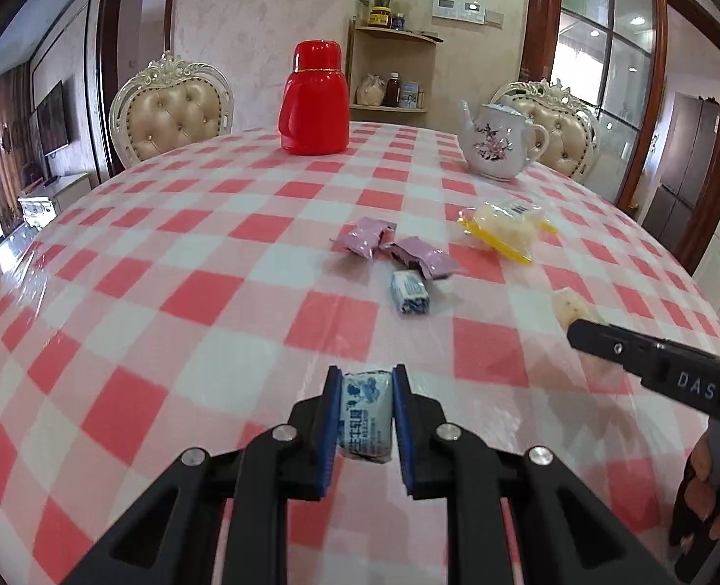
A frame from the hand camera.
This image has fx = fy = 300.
Prompt: Is the point at (x=152, y=390) farther from the camera than the point at (x=464, y=152), or is it the other way around?
Response: the point at (x=464, y=152)

Prompt: Is the point at (x=270, y=385) farther from the camera than the point at (x=179, y=188), or is it the other way around?
Response: the point at (x=179, y=188)

Prompt: Is the point at (x=163, y=430) farther from the camera than the point at (x=298, y=240), or is it the other way around?
Response: the point at (x=298, y=240)

